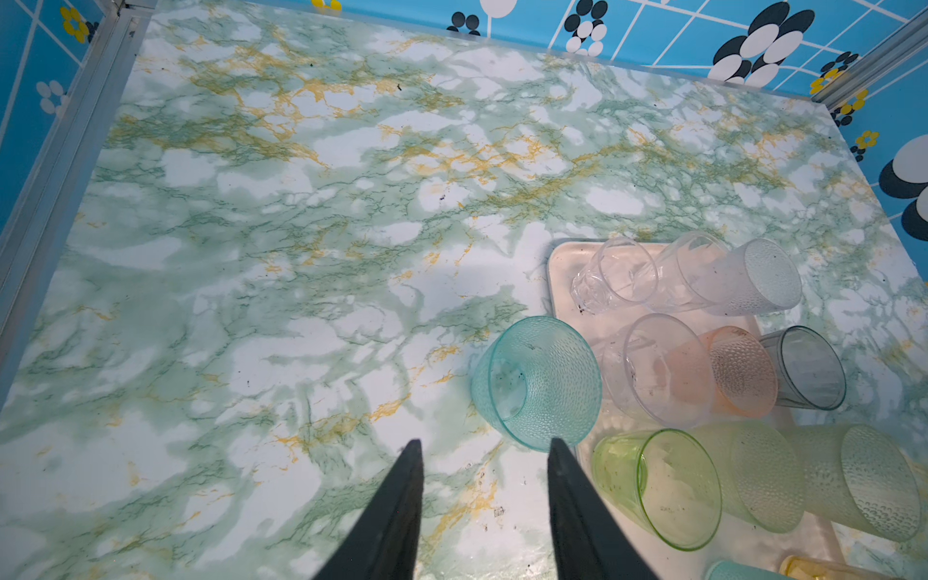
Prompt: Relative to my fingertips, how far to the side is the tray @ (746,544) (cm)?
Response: right 25.4cm

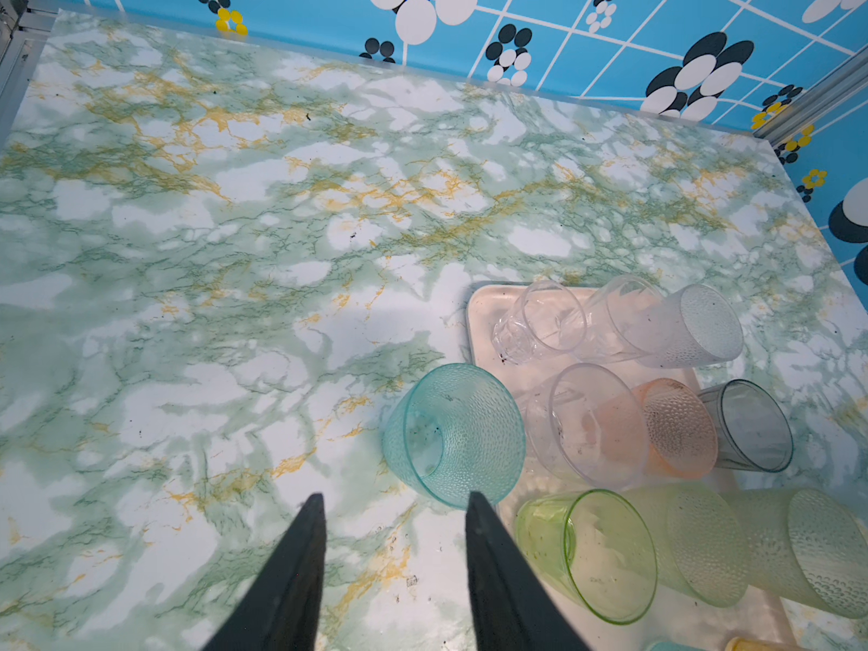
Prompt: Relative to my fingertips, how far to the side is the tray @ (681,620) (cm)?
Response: right 25.0cm

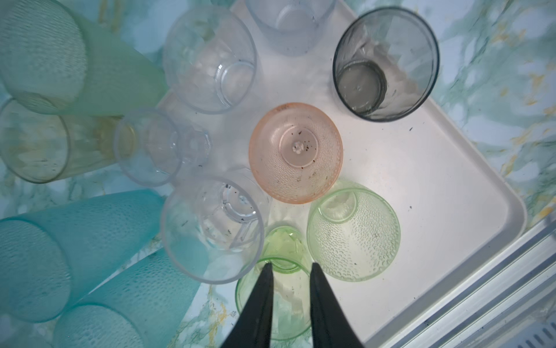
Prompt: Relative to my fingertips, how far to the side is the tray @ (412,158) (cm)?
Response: right 13.9cm

